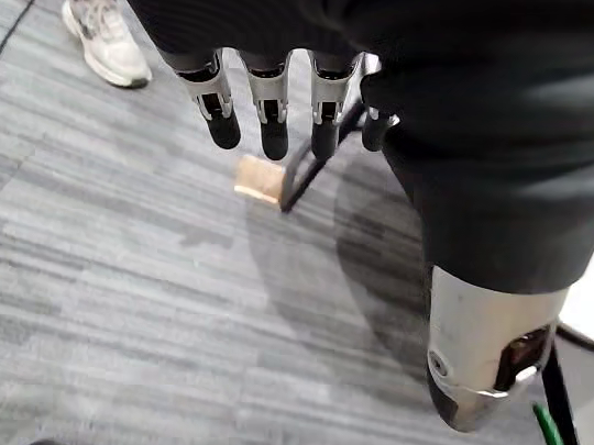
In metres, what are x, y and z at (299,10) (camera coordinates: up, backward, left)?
(0.043, -0.070, -0.001)

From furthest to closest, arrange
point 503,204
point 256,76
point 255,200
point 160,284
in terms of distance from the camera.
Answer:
point 255,200
point 160,284
point 256,76
point 503,204

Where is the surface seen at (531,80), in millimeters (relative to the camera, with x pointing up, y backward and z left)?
(21, -49, -35)

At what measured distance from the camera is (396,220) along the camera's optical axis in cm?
89.8

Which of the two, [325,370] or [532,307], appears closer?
[532,307]

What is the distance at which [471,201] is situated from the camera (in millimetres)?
65

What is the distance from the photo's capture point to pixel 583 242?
6.5cm

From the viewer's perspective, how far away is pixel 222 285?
0.639 metres

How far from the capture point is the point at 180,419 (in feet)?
1.664

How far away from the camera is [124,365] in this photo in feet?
1.706

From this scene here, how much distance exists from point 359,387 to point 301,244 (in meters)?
0.313

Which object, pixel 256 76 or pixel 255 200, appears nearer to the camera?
pixel 256 76

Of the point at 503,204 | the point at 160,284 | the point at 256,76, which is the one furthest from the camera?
the point at 160,284

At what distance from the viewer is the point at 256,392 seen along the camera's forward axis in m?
0.563

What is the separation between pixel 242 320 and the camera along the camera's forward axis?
0.618 m

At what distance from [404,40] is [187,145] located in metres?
0.789

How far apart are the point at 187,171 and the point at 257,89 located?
0.630 m

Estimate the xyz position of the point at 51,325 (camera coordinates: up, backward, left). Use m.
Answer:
(-0.157, -0.512, 0.372)

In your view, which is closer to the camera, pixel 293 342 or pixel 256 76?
pixel 256 76

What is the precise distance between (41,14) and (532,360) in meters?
1.123

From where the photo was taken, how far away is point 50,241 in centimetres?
57.4

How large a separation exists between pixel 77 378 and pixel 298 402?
1.141ft

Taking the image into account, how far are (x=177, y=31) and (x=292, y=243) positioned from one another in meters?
0.658
